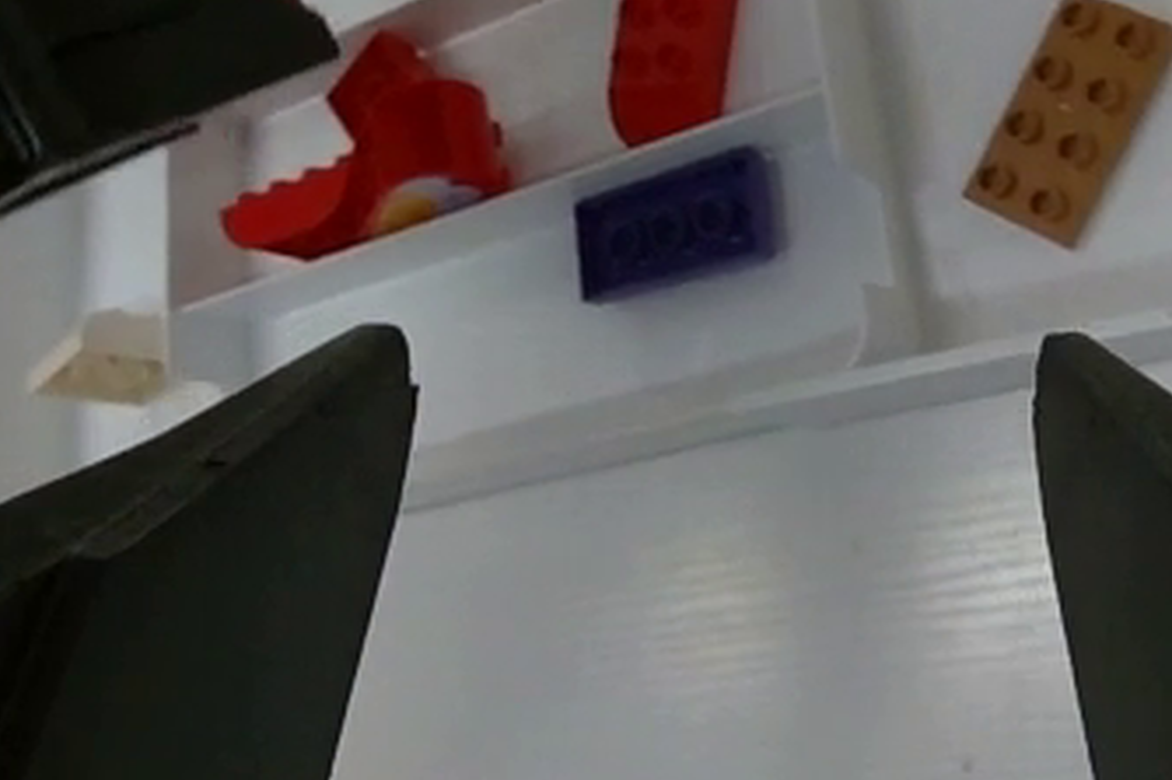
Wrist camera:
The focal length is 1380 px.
If the photo is rotated 90 degrees clockwise, which ends up farther right: the red lego @ (680,5) or the blue-purple lego @ (694,218)?
=> the red lego
If the photo is cropped starting at the lower edge, would the red lego @ (680,5) be removed before the blue-purple lego @ (694,218)?
=> no
To pass between the red lego @ (680,5) and the tan lego @ (1093,78) without going around either, which side of the red lego @ (680,5) should the fingers skim past, left or right?
=> right
A mislabeled point sits on the red lego @ (680,5) although it was supposed to mark the tan lego @ (1093,78). Is the mistake an offset to the right or left?
=> left
